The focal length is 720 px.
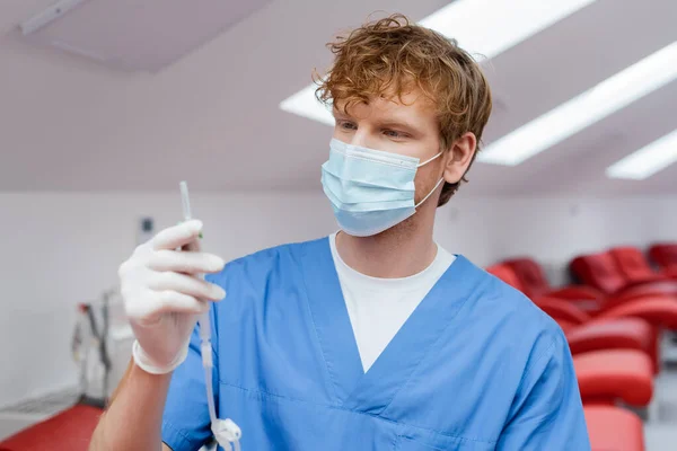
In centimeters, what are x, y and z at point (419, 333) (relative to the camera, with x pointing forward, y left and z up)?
(126, -14, -19)

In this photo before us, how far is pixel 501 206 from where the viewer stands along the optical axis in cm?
564

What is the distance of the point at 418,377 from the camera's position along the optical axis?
4.00ft

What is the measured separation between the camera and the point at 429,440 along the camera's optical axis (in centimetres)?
117

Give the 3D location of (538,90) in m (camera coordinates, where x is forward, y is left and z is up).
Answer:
(3.45, -0.95, 0.64)

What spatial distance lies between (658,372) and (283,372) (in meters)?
3.44

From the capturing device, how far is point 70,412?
1.74 m

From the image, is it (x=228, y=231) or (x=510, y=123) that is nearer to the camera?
(x=228, y=231)

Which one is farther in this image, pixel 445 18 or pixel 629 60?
pixel 629 60

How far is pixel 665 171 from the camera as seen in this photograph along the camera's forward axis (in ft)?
23.2

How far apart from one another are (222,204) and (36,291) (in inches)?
39.4

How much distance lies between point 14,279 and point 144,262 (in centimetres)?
138

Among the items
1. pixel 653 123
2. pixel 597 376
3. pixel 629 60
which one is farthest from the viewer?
pixel 653 123

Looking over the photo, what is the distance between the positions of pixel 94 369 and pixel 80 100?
950mm

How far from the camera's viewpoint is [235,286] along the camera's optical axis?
51.4 inches

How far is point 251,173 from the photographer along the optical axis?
289 centimetres

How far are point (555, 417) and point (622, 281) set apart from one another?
5836 millimetres

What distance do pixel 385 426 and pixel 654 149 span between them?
639cm

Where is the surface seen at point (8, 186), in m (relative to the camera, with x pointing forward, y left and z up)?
(2.01, 0.92, 0.11)

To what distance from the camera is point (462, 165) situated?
1.39 meters

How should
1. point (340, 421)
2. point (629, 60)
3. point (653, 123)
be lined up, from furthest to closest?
point (653, 123) > point (629, 60) > point (340, 421)

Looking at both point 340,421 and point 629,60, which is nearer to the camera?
point 340,421

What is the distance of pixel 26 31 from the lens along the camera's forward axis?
1449 millimetres
